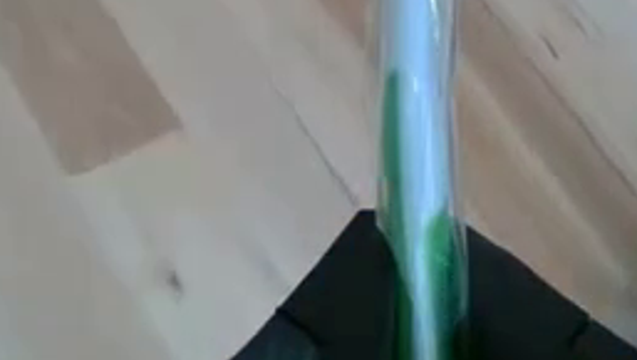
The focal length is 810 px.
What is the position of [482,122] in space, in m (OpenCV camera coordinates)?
(0.071, -0.025, 0.345)

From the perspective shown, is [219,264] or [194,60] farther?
[194,60]

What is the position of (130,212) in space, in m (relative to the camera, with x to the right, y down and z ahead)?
(-0.065, 0.011, 0.281)

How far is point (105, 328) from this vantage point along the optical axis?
26.2 cm

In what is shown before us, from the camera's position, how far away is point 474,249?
94 millimetres

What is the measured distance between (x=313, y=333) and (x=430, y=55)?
0.048 metres

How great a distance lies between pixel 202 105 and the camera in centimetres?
30.7

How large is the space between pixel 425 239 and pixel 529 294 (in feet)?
0.049

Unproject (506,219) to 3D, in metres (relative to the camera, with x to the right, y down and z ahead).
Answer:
(0.077, 0.016, 0.328)

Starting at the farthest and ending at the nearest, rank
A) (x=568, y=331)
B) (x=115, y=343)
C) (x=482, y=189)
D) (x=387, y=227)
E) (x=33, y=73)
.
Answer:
(x=482, y=189) > (x=33, y=73) > (x=115, y=343) > (x=387, y=227) > (x=568, y=331)

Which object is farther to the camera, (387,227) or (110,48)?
(110,48)

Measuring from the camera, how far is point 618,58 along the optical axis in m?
0.389

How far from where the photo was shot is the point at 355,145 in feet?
1.051

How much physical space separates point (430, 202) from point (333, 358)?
3.2cm

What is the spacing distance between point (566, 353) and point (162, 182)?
0.234m

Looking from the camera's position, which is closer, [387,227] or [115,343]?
[387,227]

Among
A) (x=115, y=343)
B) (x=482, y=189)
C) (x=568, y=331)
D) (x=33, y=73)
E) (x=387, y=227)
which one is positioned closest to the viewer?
(x=568, y=331)

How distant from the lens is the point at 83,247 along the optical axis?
10.67 inches

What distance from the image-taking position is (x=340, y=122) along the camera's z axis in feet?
1.060

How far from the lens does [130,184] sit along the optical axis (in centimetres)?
28.5

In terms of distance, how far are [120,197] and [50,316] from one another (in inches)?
1.82

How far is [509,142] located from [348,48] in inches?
3.16

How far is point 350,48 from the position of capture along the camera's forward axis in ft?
1.117
